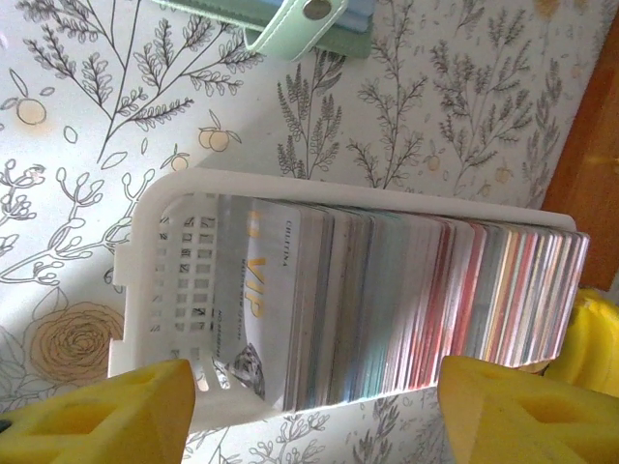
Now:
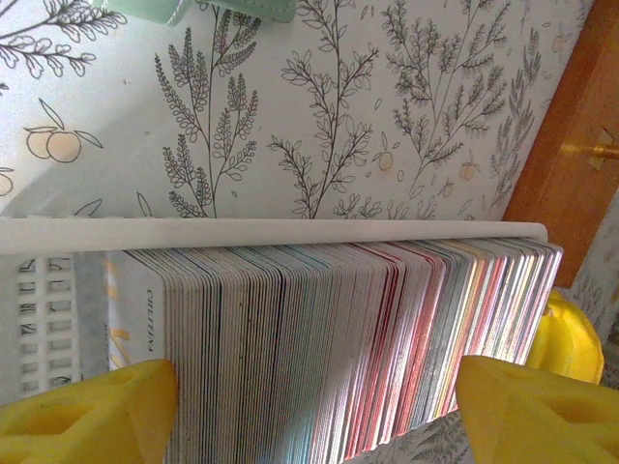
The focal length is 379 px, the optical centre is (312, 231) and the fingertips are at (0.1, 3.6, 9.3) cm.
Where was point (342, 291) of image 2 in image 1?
[410, 237]
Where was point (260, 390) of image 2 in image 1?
[353, 304]
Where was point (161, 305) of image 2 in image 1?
[297, 230]
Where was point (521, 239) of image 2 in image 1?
[552, 227]
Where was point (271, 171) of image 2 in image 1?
[348, 166]
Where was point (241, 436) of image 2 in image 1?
[338, 339]
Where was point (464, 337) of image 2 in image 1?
[505, 299]
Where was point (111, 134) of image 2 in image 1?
[247, 134]
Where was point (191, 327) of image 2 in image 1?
[314, 247]
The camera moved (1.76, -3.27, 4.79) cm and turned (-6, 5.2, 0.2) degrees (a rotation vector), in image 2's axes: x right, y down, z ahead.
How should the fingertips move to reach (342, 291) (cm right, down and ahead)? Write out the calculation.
Match in image 1: (410, 237)
Lens distortion: small
With the camera's turn undone = (410, 237) rotated by (6, -5.2, -0.2) degrees = (374, 197)
Disparity in y = 197 - 291 = -94 px
Pixels from centre = 197 - 231 = -34 px
Depth = (focal length * move down - pixels from centre * move ahead) / disparity = (379 * (-3.27) - (-34) * 4.79) / (-94) = (-1239.33 - (-162.86)) / (-94) = -1076.47 / (-94) = 11.5 cm
Right of the camera = (x - centre x) * depth / focal length = (342 - 312) * 11.5 / 379 = 0.9 cm
Down from the camera = (y - centre y) * depth / focal length = (291 - 231) * 11.5 / 379 = 1.8 cm
From the fingertips = (right, down, depth) - fingertips = (0.9, 1.8, 11.5) - (0.1, 3.6, 9.3) = (0.8, -1.8, 2.2) cm
If I closed now, would that point be between the fingertips? no
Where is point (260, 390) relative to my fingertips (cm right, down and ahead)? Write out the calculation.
Match in image 1: (353, 304)
Lens distortion: small
With the camera's turn undone = (353, 304) rotated by (6, -5.2, -0.2) degrees = (318, 263)
Disparity in y = 263 - 390 = -127 px
Pixels from centre = 263 - 231 = 32 px
Depth = (focal length * move down - pixels from centre * move ahead) / disparity = (379 * (-3.27) - 32 * 4.79) / (-127) = (-1239.33 - 153.28) / (-127) = -1392.61 / (-127) = 11.0 cm
Right of the camera = (x - centre x) * depth / focal length = (260 - 312) * 11.0 / 379 = -1.5 cm
Down from the camera = (y - centre y) * depth / focal length = (390 - 231) * 11.0 / 379 = 4.6 cm
From the fingertips = (right, down, depth) - fingertips = (-1.5, 4.6, 11.0) - (0.1, 3.6, 9.3) = (-1.6, 1.0, 1.7) cm
If I closed now, would that point be between the fingertips? maybe
